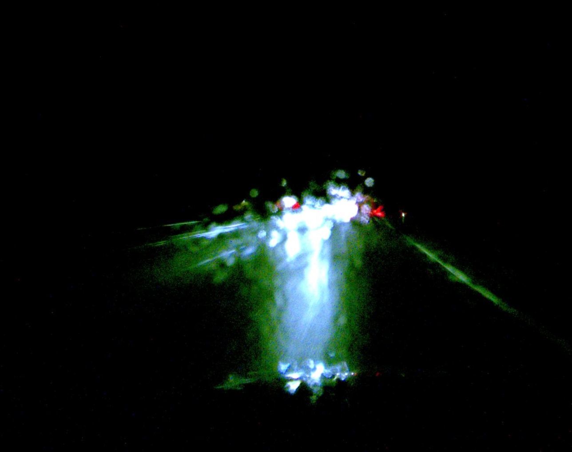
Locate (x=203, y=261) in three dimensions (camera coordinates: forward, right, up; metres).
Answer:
(12.20, -2.18, -0.93)

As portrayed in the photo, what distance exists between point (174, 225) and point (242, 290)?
11783mm

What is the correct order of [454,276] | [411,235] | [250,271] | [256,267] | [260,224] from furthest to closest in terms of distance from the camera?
[260,224] → [411,235] → [256,267] → [250,271] → [454,276]

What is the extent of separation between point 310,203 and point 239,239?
30.9 ft

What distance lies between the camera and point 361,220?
93.2 feet

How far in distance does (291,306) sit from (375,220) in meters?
22.5

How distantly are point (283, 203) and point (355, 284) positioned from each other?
4014cm

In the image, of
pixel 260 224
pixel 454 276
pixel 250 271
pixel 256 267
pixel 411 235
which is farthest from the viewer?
pixel 260 224

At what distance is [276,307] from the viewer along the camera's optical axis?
21.2ft

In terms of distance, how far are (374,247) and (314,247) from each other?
6.48ft

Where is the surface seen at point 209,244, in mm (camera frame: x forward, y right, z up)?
(17201, -2862, -704)

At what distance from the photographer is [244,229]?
25378mm

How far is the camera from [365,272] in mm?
8972

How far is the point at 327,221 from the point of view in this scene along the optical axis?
28.6 meters

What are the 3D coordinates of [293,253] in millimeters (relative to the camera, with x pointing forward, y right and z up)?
(12845, 226, -794)

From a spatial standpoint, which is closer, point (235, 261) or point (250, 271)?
point (250, 271)

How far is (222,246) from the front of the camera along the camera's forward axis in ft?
60.5

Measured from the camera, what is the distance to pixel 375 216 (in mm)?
28213

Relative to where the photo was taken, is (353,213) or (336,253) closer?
(336,253)

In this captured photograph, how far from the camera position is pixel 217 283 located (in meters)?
8.51

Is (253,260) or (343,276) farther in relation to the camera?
(253,260)

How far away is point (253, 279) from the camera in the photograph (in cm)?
876

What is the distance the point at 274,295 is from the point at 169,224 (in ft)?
39.3
